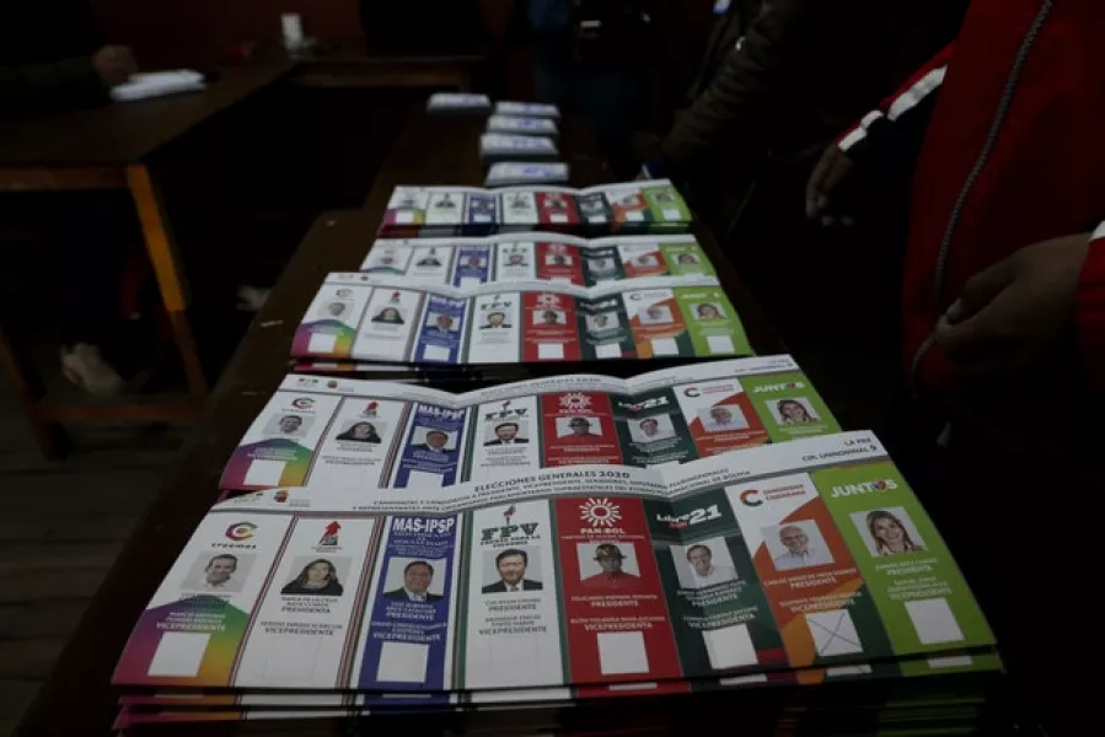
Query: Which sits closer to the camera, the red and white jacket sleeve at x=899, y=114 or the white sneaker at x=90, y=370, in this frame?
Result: the red and white jacket sleeve
